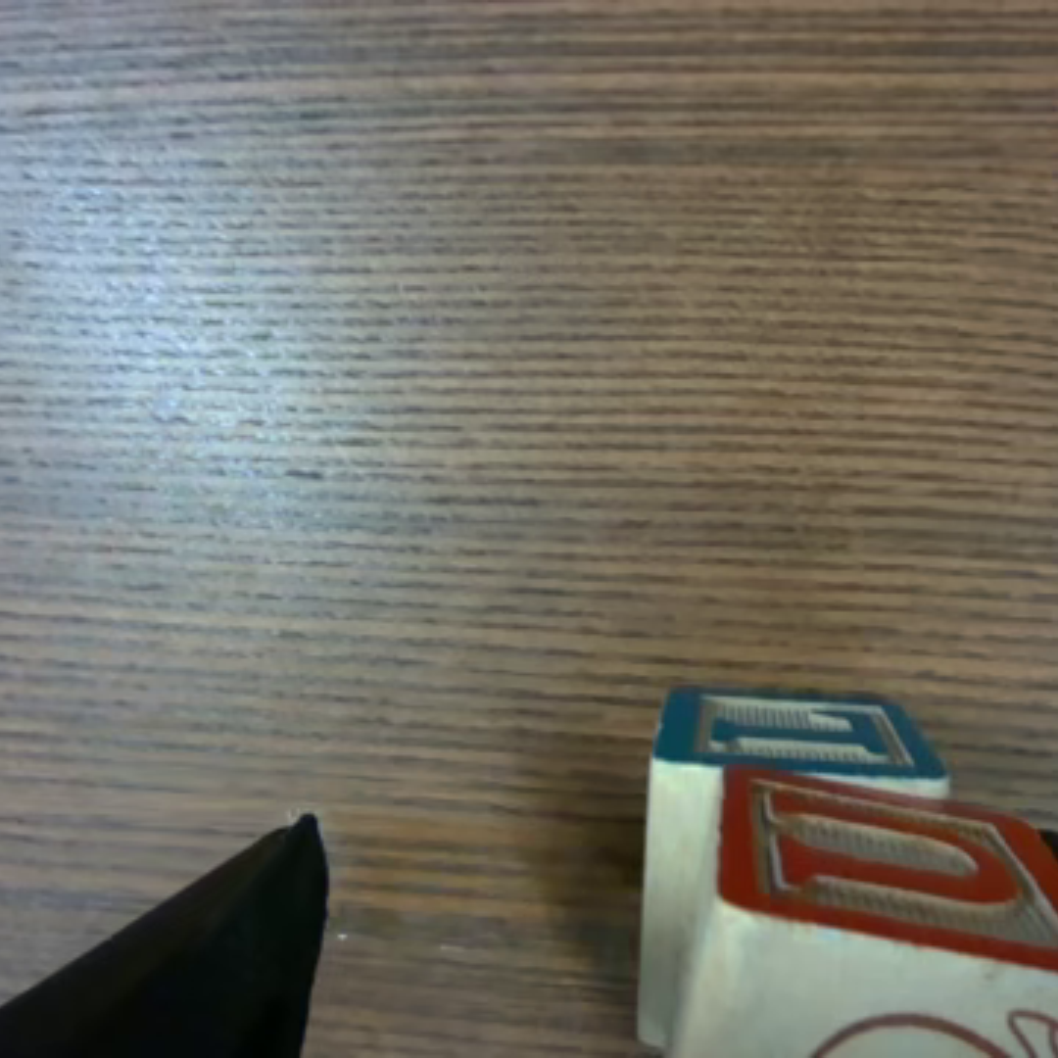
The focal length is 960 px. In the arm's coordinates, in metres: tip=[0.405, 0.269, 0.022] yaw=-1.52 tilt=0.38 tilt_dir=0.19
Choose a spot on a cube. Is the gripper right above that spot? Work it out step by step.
Cube: pixel (906, 938)
Going straight down, the gripper lands at: (665, 876)
Offset right in the image ≈ 0.017 m
Offset up in the image ≈ 0.009 m, after correcting for the viewing angle (in raw pixels, the point is below the landing spot)
Image right, in the arm's axes = (cos(yaw), sin(yaw)) = (cos(-1.52), sin(-1.52)) = (0.051, -0.999)
Image up, in the arm's axes = (-sin(yaw), cos(yaw)) = (0.999, 0.051)
Move = offset right * image right + offset up * image up = 0.017 * (0.051, -0.999) + 0.009 * (0.999, 0.051) = (0.010, -0.017) m
New position = tip + move = (0.405, 0.269) + (0.010, -0.017) = (0.415, 0.252) m
Distance to move = sqrt(0.010^2 + (-0.017)^2) = 0.01972 m
Lined up (within 0.02 m)? 0.01972 < 0.02, so yes
